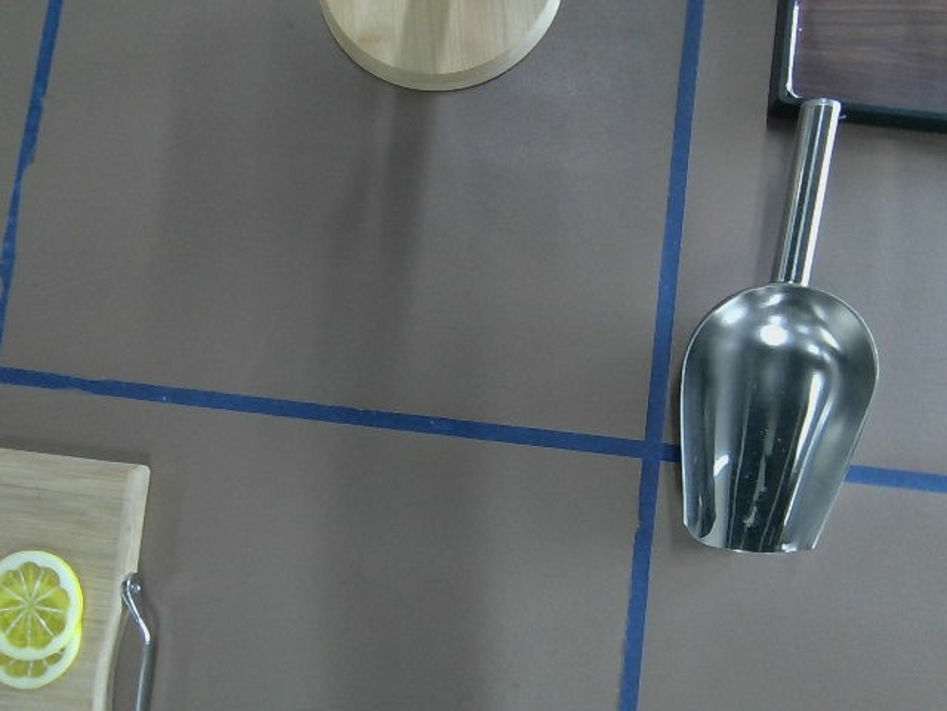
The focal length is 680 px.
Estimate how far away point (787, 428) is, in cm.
35.5
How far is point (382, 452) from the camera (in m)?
0.400
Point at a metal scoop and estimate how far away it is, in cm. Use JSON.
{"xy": [780, 362], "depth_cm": 35.1}
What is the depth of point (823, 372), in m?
0.349
